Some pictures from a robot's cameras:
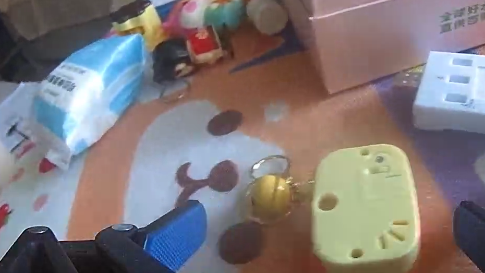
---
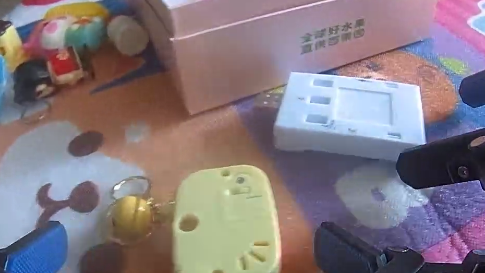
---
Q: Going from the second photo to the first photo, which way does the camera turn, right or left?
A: left
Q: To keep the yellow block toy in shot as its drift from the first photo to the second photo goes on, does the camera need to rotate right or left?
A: left
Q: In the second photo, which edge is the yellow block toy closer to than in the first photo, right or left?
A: left
